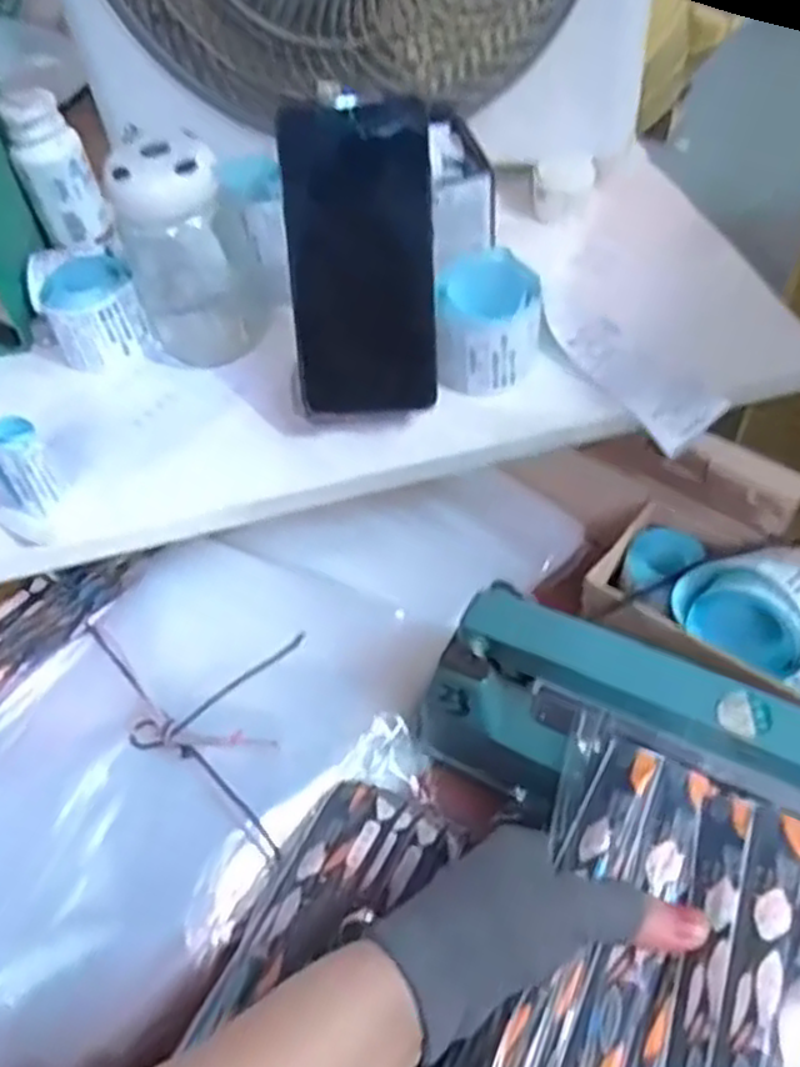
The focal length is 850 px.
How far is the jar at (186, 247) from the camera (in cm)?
52.9
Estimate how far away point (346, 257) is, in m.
0.451
